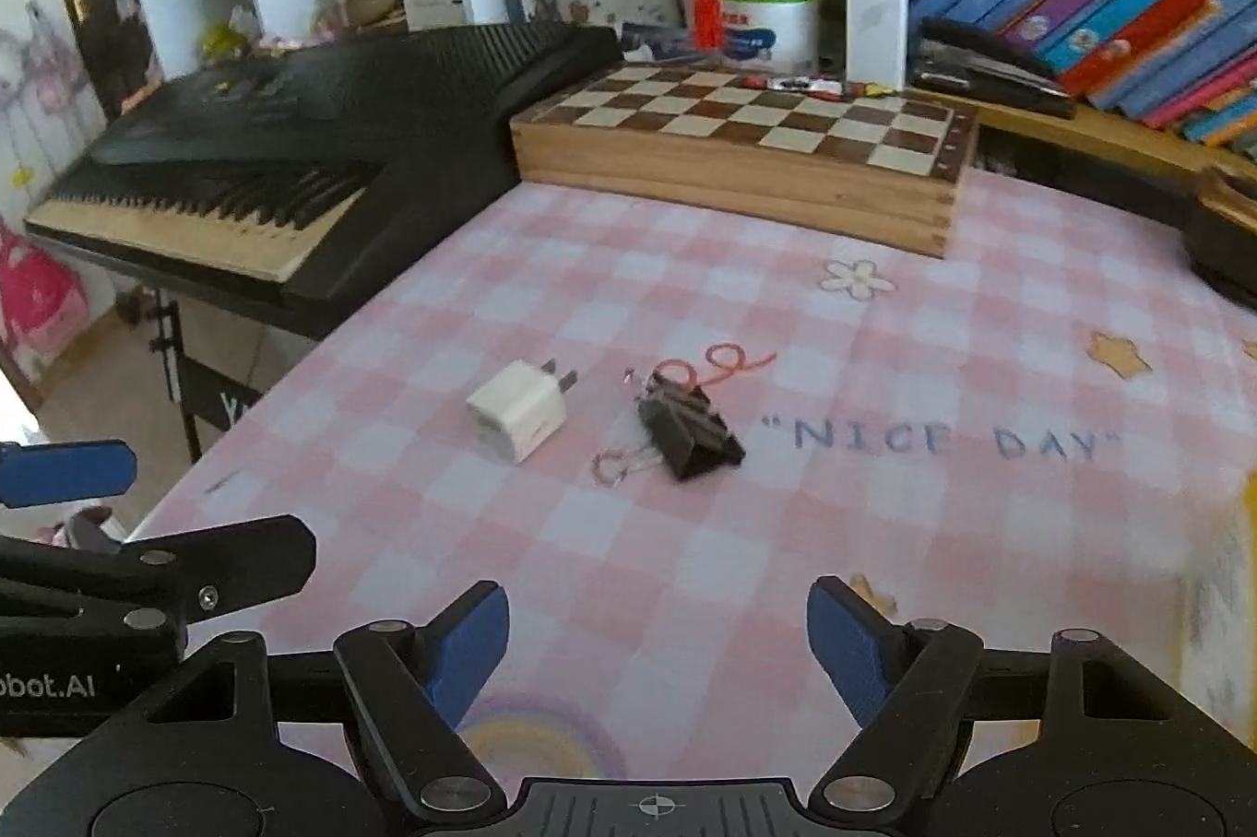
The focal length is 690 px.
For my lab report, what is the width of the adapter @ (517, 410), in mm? Approximately 33 mm.
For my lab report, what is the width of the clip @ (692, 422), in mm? Approximately 27 mm.
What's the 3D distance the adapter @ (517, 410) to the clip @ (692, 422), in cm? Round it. Straight line: 6 cm.
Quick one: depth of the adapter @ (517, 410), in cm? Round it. Close to 25 cm.
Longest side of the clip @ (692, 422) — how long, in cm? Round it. Around 4 cm, longest side.
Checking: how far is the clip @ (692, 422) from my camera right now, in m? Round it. Looks like 0.25 m.
